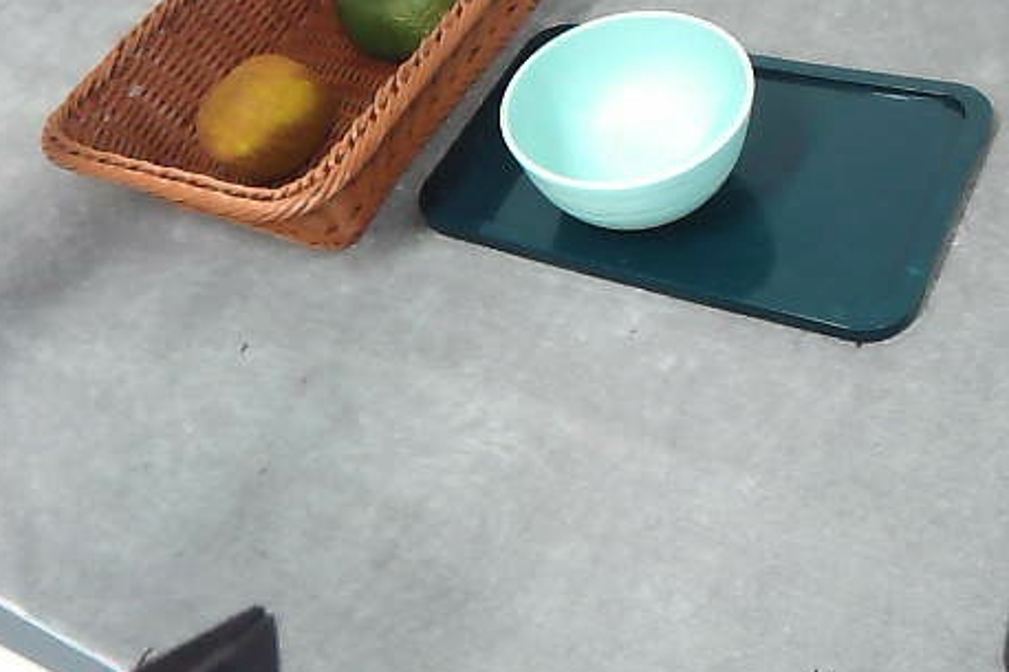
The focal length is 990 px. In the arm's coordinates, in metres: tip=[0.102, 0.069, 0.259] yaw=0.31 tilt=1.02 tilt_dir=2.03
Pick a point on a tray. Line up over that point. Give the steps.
Tray: at (864, 179)
Where the gripper would land: below the picture
Offset right in the picture ≈ 0.058 m
Offset up in the picture ≈ 0.328 m
Picture right, in the arm's axes = (cos(yaw), sin(yaw)) = (cos(0.31), sin(0.31)) = (0.952, 0.305)
Picture up, in the arm's axes = (-sin(yaw), cos(yaw)) = (-0.305, 0.952)
Move = offset right · picture right + offset up · picture up = 0.058 · (0.952, 0.305) + 0.328 · (-0.305, 0.952) = (-0.045, 0.330) m
New position = tip + move = (0.102, 0.069) + (-0.045, 0.330) = (0.057, 0.399) m
Length of the move = √((-0.045)² + 0.330²) = 0.333 m
Lined up to begin with (within 0.02 m)? 0.333 ≥ 0.02, so no
